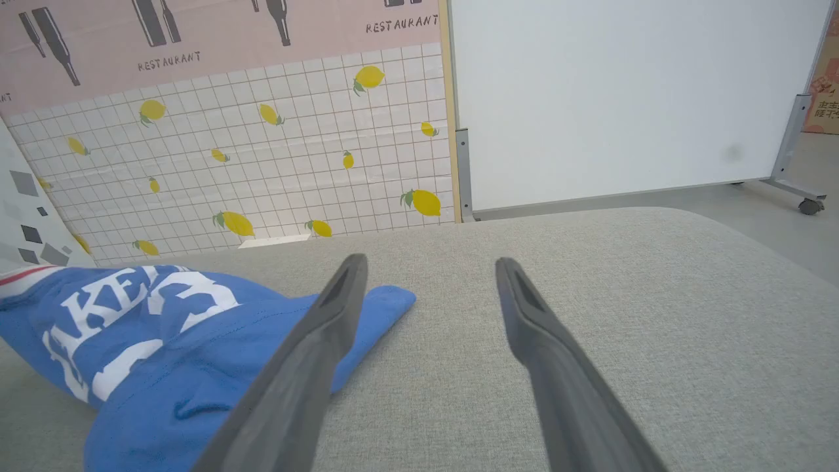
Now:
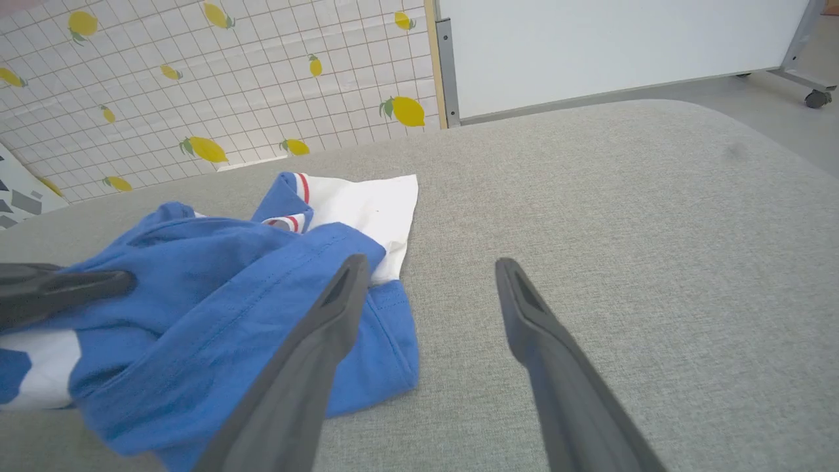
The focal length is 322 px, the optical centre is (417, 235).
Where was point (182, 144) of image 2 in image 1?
[215, 217]
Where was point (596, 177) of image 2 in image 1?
[606, 277]
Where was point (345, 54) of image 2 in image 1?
[375, 152]
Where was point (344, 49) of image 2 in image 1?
[375, 148]
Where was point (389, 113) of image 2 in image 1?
[409, 202]
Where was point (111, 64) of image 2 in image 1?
[168, 144]
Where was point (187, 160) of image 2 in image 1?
[216, 231]
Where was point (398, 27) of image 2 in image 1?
[424, 133]
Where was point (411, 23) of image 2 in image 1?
[435, 131]
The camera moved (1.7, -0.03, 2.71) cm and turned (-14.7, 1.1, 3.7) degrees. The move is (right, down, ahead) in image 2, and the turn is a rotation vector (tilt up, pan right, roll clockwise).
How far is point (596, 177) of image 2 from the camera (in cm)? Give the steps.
Match in image 1: (606, 277)
Lens distortion: small
With the camera's turn undone = (606, 277) rotated by (14.7, -1.1, -3.7) degrees = (598, 182)
Parallax in y = 182 - 177 = 5 px, too small to triangulate
Depth: about 27.2 cm
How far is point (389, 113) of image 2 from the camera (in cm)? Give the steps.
Match in image 1: (409, 202)
Lens distortion: small
With the camera's turn undone = (409, 202) rotated by (14.7, -1.1, -3.7) degrees = (397, 115)
Parallax in x = 397 - 389 = 8 px, too small to triangulate
Depth: about 79.1 cm
